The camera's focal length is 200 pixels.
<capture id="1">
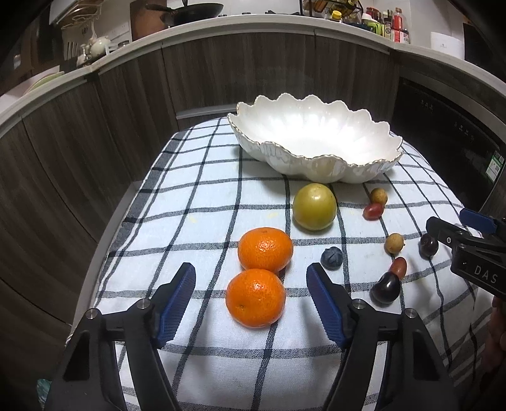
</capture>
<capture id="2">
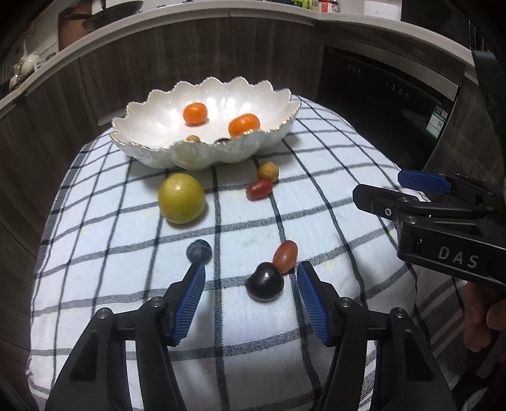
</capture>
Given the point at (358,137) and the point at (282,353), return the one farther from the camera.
point at (358,137)
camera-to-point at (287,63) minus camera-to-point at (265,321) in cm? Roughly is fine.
50
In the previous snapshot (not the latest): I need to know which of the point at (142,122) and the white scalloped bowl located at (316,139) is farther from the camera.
point at (142,122)
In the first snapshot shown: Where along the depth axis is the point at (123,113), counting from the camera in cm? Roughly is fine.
67
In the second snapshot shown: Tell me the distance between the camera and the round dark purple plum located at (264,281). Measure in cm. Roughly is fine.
13
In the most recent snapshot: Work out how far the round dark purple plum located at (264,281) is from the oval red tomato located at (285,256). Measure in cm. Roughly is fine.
3
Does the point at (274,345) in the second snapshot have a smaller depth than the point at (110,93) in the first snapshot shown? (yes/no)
yes
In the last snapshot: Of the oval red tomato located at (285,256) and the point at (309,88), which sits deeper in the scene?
point at (309,88)
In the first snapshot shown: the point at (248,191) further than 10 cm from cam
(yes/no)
yes
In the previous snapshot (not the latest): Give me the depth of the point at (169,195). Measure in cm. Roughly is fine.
25
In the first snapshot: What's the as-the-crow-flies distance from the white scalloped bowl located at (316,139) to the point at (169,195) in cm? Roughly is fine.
28
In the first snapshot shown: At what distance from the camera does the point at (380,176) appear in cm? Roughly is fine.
26
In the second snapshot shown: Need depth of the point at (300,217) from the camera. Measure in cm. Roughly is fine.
19
